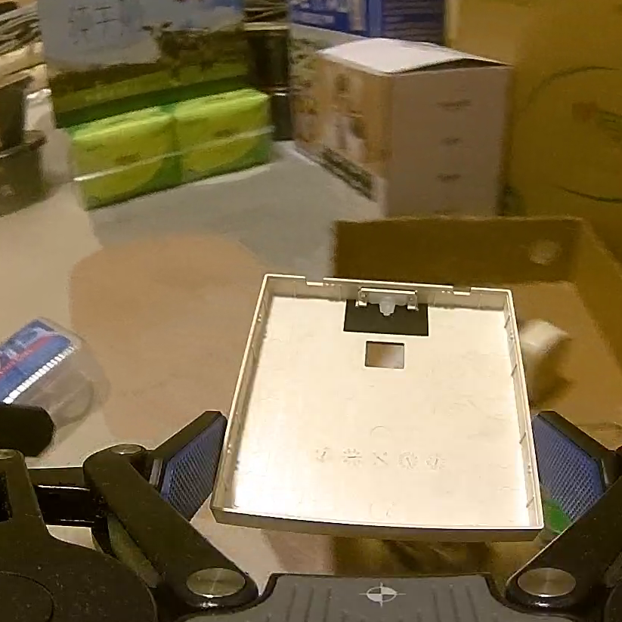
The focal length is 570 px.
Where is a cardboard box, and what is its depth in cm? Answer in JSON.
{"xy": [409, 121], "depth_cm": 44.2}
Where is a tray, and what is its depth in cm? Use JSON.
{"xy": [341, 441], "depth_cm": 13.5}
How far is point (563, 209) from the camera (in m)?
0.477
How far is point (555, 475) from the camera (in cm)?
11.3
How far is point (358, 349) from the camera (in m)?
0.155
